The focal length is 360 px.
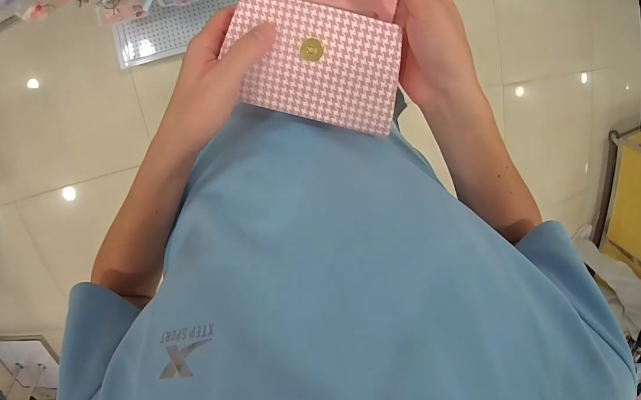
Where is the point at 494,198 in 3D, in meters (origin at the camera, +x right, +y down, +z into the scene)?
(0.170, 0.001, 0.326)

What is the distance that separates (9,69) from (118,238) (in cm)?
147.2

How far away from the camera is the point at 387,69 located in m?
0.26

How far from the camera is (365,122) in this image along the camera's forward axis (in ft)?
0.94

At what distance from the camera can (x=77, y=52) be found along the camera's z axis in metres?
1.07

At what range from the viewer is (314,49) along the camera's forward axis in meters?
0.26

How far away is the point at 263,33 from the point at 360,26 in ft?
0.24

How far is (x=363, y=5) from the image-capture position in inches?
10.69

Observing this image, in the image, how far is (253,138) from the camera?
1.068 feet

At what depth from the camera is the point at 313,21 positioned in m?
0.25

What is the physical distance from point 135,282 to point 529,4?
1953 millimetres

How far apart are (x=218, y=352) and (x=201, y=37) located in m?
0.23

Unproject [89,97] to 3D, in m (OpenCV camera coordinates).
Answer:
(-0.884, -0.383, 1.147)

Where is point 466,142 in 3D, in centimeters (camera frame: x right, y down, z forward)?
(12.5, -4.7, 28.8)

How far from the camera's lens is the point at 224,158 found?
1.036 feet

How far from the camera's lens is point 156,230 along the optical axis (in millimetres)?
321

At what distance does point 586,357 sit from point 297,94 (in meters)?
0.28
